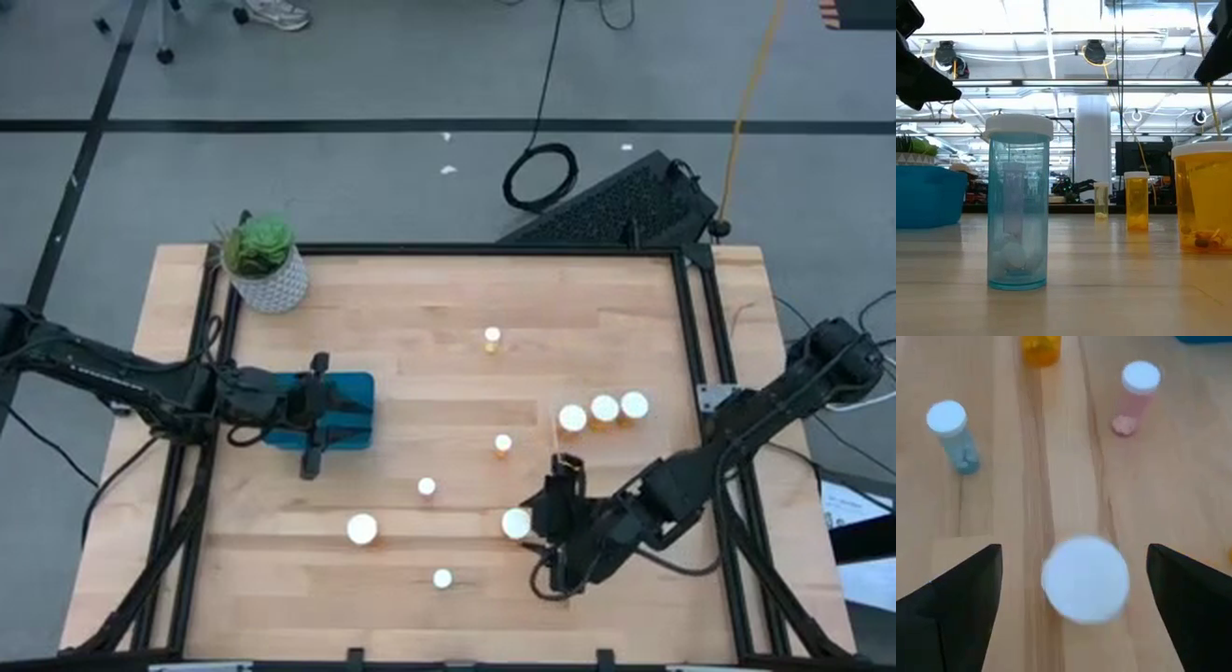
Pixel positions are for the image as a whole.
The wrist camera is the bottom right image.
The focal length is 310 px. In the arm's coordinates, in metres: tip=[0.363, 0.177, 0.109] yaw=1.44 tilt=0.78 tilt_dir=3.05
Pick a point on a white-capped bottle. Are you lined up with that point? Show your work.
White-capped bottle: at (1086, 577)
Spot straight below the gripper: (1070, 580)
Gap right in the image ≈ 0.008 m
Gap up in the image ≈ 0.002 m
Image right, in the arm's axes = (cos(yaw), sin(yaw)) = (cos(1.44), sin(1.44)) = (0.130, 0.991)
Image up, in the arm's axes = (-sin(yaw), cos(yaw)) = (-0.991, 0.130)
Move = gap right · image right + gap up · image up = 0.008 · (0.130, 0.991) + 0.002 · (-0.991, 0.130) = (-0.001, 0.008) m
Goal = tip + move = (0.363, 0.177) + (-0.001, 0.008) = (0.362, 0.185) m
Length of the move = √((-0.001)² + 0.008²) = 0.008 m
Lined up (within 0.02 m)? 0.008 < 0.02, so yes
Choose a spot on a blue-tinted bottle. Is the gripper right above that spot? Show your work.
Blue-tinted bottle: at (952, 436)
Spot straight below the gripper: (1070, 580)
Gap right in the image ≈ -0.075 m
Gap up in the image ≈ 0.098 m
Image right, in the arm's axes = (cos(yaw), sin(yaw)) = (cos(1.44), sin(1.44)) = (0.130, 0.991)
Image up, in the arm's axes = (-sin(yaw), cos(yaw)) = (-0.991, 0.130)
Move = gap right · image right + gap up · image up = -0.075 · (0.130, 0.991) + 0.098 · (-0.991, 0.130) = (-0.107, -0.062) m
Goal = tip + move = (0.363, 0.177) + (-0.107, -0.062) = (0.256, 0.115) m
Length of the move = √((-0.107)² + (-0.062)²) = 0.124 m
Lined up (within 0.02 m)? 0.124 ≥ 0.02, so no
